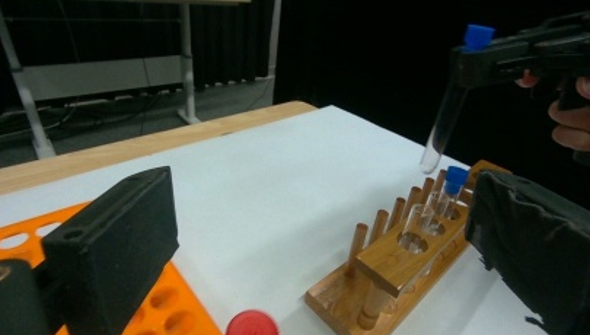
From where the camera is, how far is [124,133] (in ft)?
5.59

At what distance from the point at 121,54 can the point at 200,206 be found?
1.79 metres

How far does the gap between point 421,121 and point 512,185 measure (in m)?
1.06

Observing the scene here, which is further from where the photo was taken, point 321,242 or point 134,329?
point 321,242

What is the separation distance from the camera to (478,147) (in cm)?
92.1

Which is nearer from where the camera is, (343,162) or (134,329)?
(134,329)

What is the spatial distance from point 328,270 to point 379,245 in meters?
0.10

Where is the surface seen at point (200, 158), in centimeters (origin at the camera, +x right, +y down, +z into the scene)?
(-13.5, -1.4, 44.9)

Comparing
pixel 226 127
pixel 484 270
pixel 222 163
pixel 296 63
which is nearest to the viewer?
pixel 484 270

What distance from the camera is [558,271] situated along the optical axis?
0.06m

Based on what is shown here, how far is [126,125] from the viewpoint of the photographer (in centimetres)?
176.7

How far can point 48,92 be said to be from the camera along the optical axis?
1400 millimetres

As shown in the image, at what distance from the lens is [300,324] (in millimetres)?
256

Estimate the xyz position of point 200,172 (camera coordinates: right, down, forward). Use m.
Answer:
(-0.126, 0.007, 0.418)

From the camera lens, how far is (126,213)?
2.58 inches

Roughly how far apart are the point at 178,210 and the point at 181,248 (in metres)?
0.06

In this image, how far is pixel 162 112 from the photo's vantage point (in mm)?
1972
